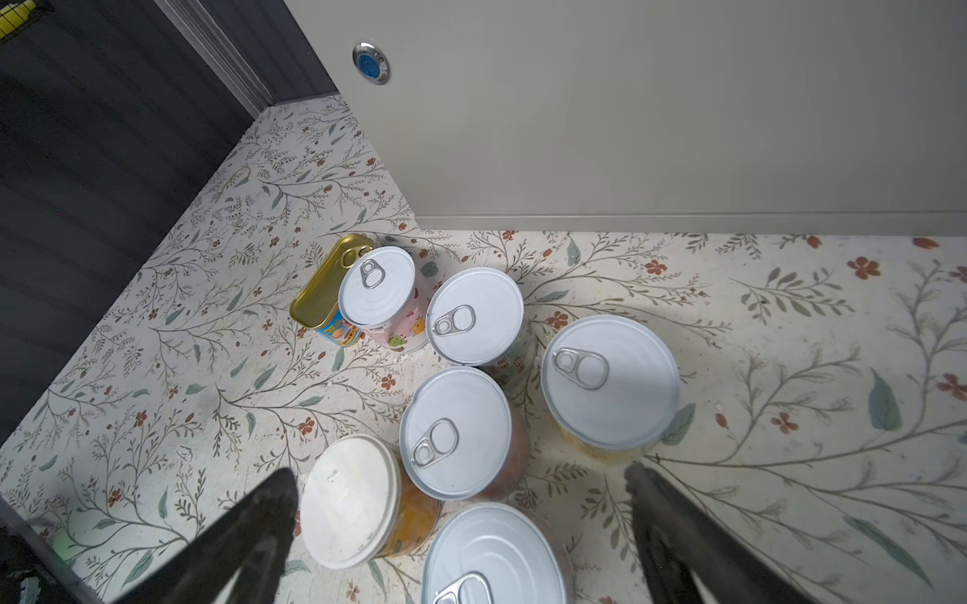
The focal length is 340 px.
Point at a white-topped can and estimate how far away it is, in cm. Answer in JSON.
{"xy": [384, 290], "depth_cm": 28.9}
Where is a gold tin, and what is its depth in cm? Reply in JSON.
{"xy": [314, 309], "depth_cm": 32.4}
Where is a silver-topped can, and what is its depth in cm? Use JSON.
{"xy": [461, 429], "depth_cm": 21.2}
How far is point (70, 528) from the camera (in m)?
0.353
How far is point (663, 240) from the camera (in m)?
0.294
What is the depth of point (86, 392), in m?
0.457
